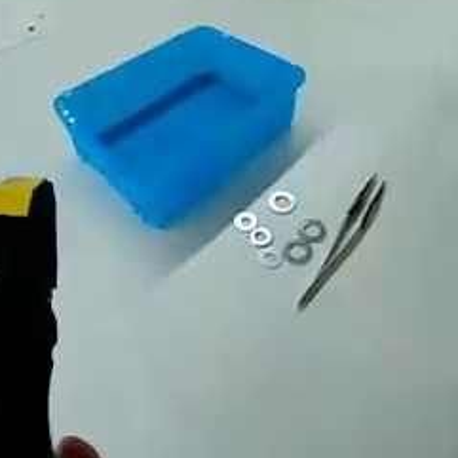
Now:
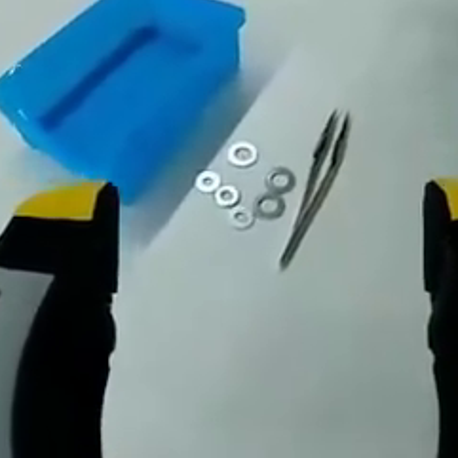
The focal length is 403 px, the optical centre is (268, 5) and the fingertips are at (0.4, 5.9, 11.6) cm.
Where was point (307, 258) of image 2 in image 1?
[328, 302]
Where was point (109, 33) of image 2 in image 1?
[174, 72]
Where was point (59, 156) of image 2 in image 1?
[108, 174]
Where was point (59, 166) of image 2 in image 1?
[106, 182]
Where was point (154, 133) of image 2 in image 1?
[203, 172]
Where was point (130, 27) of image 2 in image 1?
[194, 70]
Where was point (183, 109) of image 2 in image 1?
[233, 154]
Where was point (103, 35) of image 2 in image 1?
[168, 72]
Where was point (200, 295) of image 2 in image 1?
[219, 320]
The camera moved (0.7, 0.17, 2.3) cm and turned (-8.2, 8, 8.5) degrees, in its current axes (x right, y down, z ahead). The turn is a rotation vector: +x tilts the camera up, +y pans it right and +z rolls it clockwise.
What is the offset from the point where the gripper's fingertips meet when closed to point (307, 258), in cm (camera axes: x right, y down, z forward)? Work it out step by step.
In image 1: (328, 302)
Lens distortion: too large to triangulate
Estimated depth ≈ 19.0 cm
Right of the camera ≈ 2.1 cm
Down from the camera ≈ 14.0 cm
Offset = (right, down, depth) - fingertips = (2.1, 14.0, 19.0) - (0.4, 5.9, 11.6) = (1.7, 8.1, 7.4) cm
Between the fingers? no
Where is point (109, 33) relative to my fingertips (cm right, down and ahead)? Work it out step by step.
In image 1: (174, 72)
Lens distortion: too large to triangulate
Estimated depth ≈ 32.2 cm
Right of the camera ≈ -13.5 cm
Down from the camera ≈ 2.4 cm
Offset = (right, down, depth) - fingertips = (-13.5, 2.4, 32.2) - (0.4, 5.9, 11.6) = (-13.9, -3.5, 20.6) cm
Between the fingers? no
